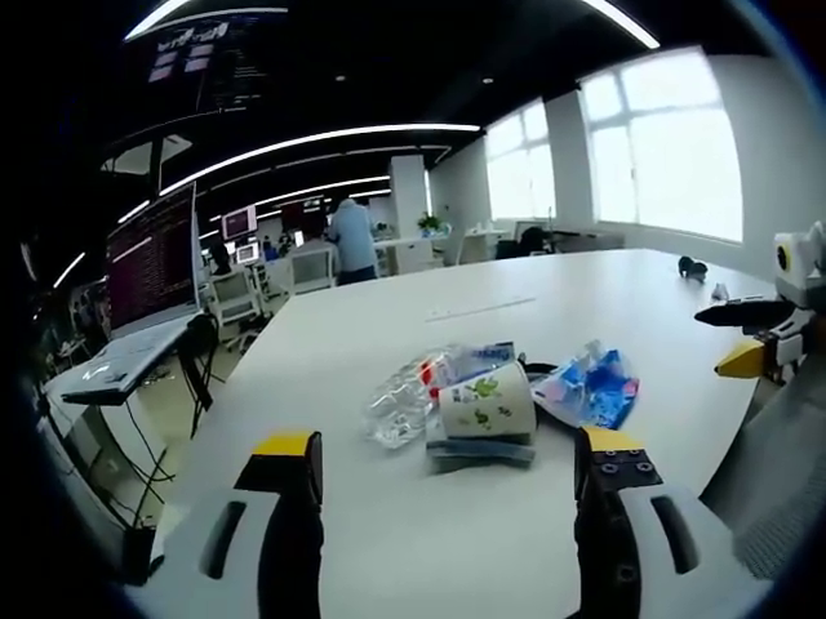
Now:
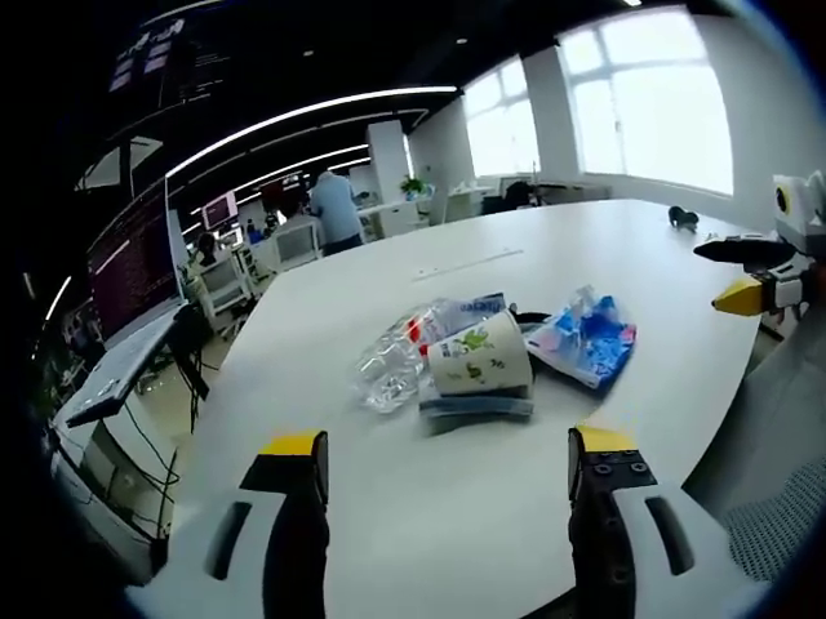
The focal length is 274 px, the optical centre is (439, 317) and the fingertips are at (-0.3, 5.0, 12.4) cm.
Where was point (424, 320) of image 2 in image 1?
[437, 364]
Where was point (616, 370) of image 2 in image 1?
[616, 422]
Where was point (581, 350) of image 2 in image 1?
[584, 402]
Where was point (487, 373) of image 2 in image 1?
[493, 420]
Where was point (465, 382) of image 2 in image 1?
[472, 427]
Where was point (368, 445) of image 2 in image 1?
[373, 477]
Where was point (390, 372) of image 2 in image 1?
[399, 409]
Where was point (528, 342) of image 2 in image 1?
[535, 392]
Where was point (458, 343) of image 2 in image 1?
[469, 390]
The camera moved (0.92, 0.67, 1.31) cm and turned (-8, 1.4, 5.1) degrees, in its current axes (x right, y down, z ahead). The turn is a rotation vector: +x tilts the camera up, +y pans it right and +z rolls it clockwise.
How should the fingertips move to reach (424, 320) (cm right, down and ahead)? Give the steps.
In image 1: (437, 364)
Lens distortion: small
Without the rotation = (437, 364) rotated by (8, -1.4, -5.1) degrees = (433, 326)
Parallax in x = 433 − 424 = 9 px, too small to triangulate
Estimated depth ≈ 30.6 cm
Right of the camera = (x − centre x) × depth / focal length = (424 − 439) × 30.6 / 274 = -1.7 cm
Down from the camera = (y − centre y) × depth / focal length = (320 − 317) × 30.6 / 274 = 0.3 cm
Offset = (right, down, depth) − fingertips = (-1.7, 0.3, 30.6) − (-0.3, 5.0, 12.4) = (-1.4, -4.7, 18.2) cm
Between the fingers? no
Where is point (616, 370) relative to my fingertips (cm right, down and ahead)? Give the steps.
In image 1: (616, 422)
Lens distortion: too large to triangulate
Estimated depth ≈ 23.3 cm
Right of the camera ≈ 17.9 cm
Down from the camera ≈ 5.4 cm
Offset = (right, down, depth) − fingertips = (17.9, 5.4, 23.3) − (-0.3, 5.0, 12.4) = (18.2, 0.4, 10.9) cm
Between the fingers? no
